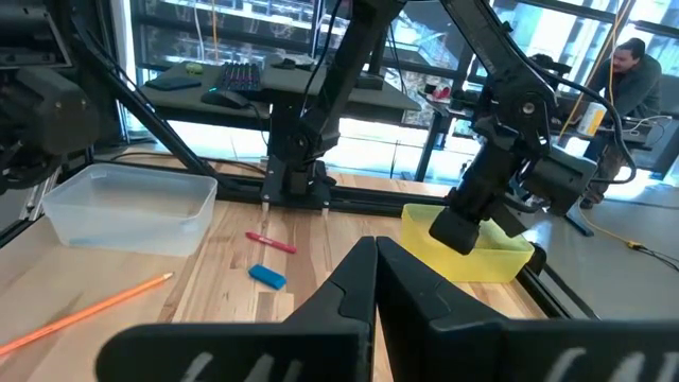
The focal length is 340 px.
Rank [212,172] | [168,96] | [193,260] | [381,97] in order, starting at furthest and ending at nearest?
[381,97], [168,96], [212,172], [193,260]

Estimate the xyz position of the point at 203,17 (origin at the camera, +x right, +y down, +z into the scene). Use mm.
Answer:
(-1250, -1521, 2982)

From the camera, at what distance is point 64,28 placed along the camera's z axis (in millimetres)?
463

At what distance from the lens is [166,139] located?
1.820 feet

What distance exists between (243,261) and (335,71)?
1.022 feet

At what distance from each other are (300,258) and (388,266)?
0.440 m

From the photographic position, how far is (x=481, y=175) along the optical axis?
0.466 m

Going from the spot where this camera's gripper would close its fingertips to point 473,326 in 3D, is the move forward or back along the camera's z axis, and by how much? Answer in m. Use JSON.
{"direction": "back", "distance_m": 0.065}

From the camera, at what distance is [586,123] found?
2414mm

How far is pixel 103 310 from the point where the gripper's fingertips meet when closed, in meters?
0.389

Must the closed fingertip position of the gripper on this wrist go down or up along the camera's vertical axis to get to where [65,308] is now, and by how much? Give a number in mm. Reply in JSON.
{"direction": "down", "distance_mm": 105}

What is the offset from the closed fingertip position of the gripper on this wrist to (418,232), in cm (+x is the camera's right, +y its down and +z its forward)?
(9.6, 4.3, 39.9)

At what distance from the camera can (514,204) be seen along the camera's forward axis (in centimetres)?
45.0

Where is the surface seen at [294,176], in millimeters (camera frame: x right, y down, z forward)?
(-92, -26, 614)

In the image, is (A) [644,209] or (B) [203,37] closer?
(B) [203,37]

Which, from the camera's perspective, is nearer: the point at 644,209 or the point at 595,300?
the point at 595,300

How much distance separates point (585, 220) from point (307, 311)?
369.9 cm

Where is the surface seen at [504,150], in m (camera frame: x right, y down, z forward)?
(0.206, -0.054, 0.445)

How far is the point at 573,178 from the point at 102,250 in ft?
1.950

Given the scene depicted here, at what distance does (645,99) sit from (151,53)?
4065mm

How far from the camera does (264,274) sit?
455 millimetres

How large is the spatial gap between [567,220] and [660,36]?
7.170ft

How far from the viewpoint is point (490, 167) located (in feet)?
1.499

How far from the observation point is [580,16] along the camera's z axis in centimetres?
336.1

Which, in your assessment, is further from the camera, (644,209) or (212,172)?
(644,209)

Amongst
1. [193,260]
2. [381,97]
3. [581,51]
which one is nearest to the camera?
[193,260]

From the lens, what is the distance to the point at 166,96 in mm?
884
